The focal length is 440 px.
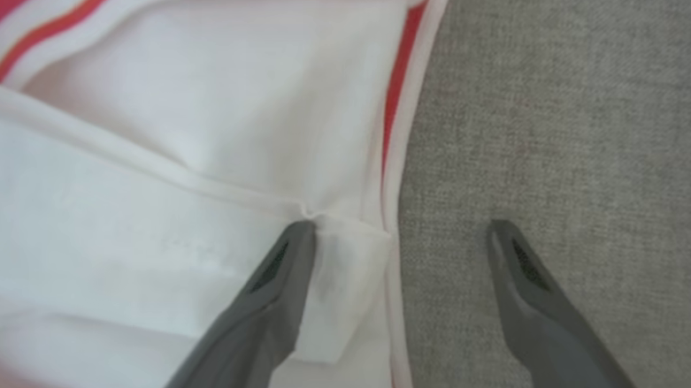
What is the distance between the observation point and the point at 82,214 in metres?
0.105

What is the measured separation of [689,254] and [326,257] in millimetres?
82

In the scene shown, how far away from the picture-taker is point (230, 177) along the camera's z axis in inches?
3.94

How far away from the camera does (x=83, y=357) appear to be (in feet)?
0.355

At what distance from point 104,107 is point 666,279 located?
0.133 metres

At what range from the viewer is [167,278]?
0.102 m

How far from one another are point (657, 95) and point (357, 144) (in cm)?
6.9

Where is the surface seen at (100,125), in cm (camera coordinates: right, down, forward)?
(-5.4, -1.5, 10.6)

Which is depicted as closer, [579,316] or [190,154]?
[579,316]

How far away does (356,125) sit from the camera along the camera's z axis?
95mm

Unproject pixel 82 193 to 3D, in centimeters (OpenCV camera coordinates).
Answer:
(-5.7, 0.0, 10.5)

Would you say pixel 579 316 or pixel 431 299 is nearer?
pixel 579 316

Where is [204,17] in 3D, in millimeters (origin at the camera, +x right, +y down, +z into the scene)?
(-30, -38, 99)

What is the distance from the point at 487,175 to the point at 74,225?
9.2 cm

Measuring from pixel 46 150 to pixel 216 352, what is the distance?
6.7cm

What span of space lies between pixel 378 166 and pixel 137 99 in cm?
5.5

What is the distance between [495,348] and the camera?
99 mm

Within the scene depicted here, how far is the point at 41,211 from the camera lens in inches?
4.21

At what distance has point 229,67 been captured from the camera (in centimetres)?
9.7

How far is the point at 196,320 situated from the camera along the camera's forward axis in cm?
10.1
